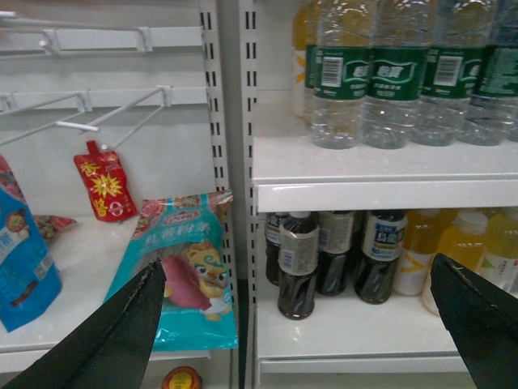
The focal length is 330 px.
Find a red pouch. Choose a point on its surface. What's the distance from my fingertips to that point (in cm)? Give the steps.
Where the fingertips would meet: pixel (294, 277), depth ≈ 10.0 cm
Red pouch: pixel (106, 182), depth ≈ 68.5 cm
Forward = object depth − fingertip depth = 68.5 − 10.0 = 58.5 cm
Right of the fingertips ≈ -34.3 cm
Down from the fingertips ≈ -6.6 cm
Distance = √(forward² + right² + down²) = √(58.5² + (-34.3)² + (-6.6)²) = 68.1 cm
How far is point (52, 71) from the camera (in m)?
0.579
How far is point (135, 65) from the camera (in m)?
0.589
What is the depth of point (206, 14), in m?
0.571
